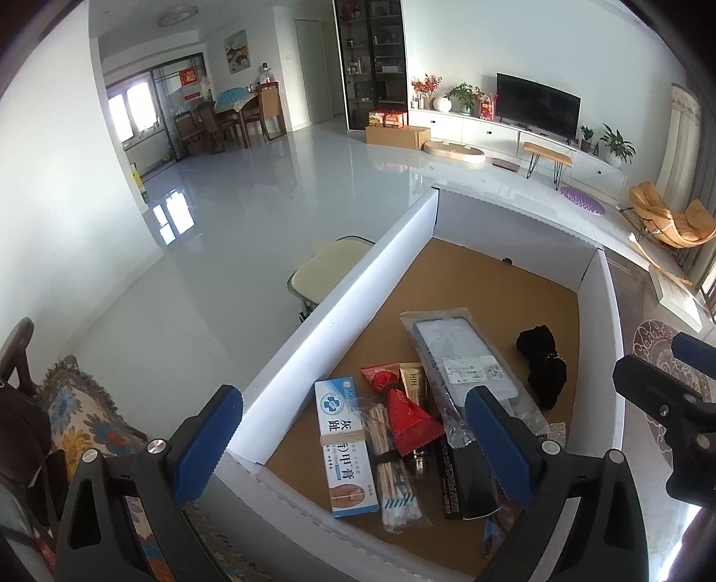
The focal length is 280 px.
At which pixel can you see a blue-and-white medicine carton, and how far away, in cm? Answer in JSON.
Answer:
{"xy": [344, 448], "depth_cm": 23.7}

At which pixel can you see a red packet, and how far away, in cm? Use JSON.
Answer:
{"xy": [407, 417], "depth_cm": 22.8}

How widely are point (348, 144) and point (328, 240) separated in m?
1.88

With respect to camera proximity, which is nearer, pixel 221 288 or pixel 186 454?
pixel 186 454

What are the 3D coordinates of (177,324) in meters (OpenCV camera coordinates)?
(-0.886, 0.067, 1.212)

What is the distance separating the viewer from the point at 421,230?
40.4 centimetres

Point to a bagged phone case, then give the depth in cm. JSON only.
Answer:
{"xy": [460, 358], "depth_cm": 25.9}

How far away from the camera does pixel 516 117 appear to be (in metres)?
1.86

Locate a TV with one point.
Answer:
(536,105)

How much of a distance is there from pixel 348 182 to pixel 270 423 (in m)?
2.08

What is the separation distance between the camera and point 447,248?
0.45 m

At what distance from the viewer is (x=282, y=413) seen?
9.84 inches

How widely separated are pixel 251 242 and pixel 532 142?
262.6cm

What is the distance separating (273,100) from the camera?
297.1cm

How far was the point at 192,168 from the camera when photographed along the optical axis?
10.090ft

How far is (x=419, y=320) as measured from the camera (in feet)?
1.08

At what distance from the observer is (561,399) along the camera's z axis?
257 millimetres

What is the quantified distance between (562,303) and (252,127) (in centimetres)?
449.4

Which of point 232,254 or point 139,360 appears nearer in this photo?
point 139,360

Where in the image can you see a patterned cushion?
(85, 421)

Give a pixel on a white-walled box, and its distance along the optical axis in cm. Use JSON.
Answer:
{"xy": [340, 309], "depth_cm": 27.7}

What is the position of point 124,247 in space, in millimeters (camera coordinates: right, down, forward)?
(-1375, -385, 1220)

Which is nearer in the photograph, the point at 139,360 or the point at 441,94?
the point at 139,360
